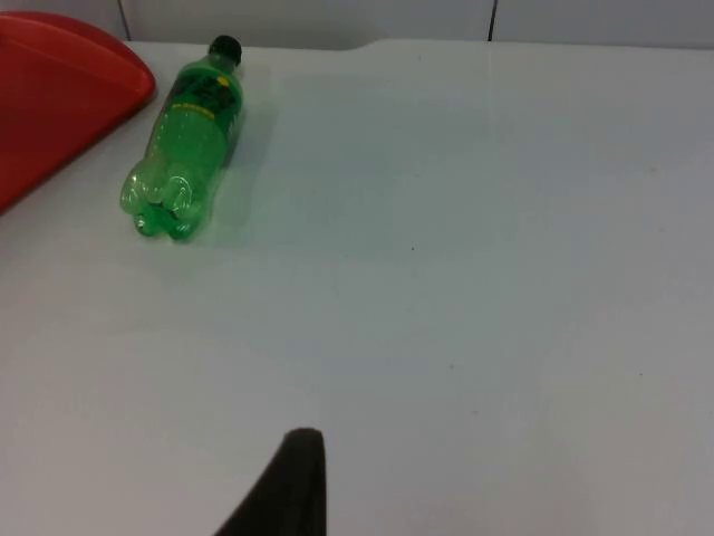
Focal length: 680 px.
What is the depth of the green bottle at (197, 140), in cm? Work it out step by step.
Physical size ≈ 5.9 cm
Edge pixels: (157, 120), (225, 155)
Apparent size = √((225 − 157)² + (155 − 120)²) = 76 px
Distance from the camera = focal length × physical size / apparent size = 680 × 5.9 / 76 = 52.8 cm
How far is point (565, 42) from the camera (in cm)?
71.6
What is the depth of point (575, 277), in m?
0.51
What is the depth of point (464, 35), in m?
0.72
